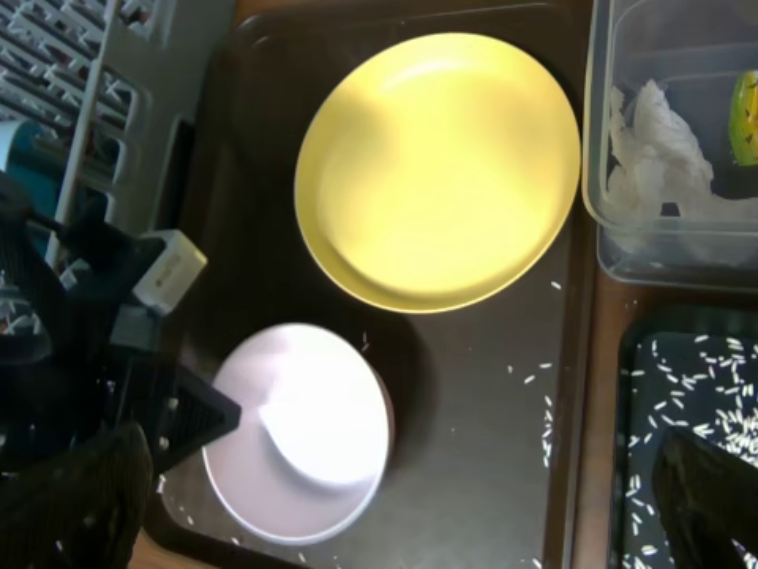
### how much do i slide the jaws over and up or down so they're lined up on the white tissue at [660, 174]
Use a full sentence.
Before approaching the white tissue at [660, 174], the arm must first move 14.1 centimetres right and 1.0 centimetres up.

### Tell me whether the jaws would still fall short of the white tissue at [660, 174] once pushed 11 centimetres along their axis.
Yes

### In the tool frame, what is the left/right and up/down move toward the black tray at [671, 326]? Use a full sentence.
In the gripper frame, pointing the fingers straight at the black tray at [671, 326] calls for a shift of 14.8 centimetres right and 6.5 centimetres down.

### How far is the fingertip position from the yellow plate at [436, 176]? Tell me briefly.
Distance from the fingertips to the yellow plate: 26.7 centimetres.

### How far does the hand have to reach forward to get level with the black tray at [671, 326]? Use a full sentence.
Depth-wise, along the approach, the black tray at [671, 326] lies in front of the fingers by 16.9 centimetres.

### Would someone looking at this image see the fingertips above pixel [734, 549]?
Yes.

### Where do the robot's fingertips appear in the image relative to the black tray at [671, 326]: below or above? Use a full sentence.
The robot's fingertips appear below the black tray at [671, 326] in the image.

